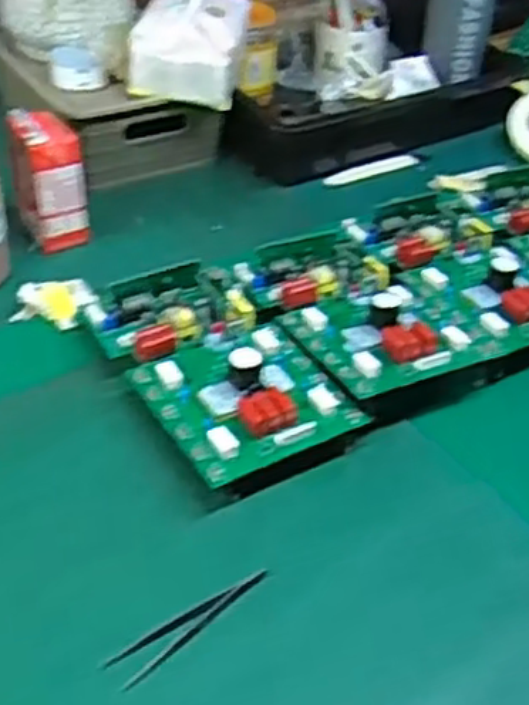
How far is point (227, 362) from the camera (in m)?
0.690
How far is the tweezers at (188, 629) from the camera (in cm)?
56.7
